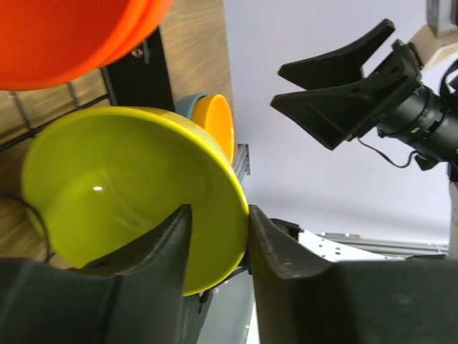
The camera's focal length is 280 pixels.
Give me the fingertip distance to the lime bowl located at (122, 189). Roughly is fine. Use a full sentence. The lime bowl located at (122, 189) lies roughly 6cm from the fingertips.
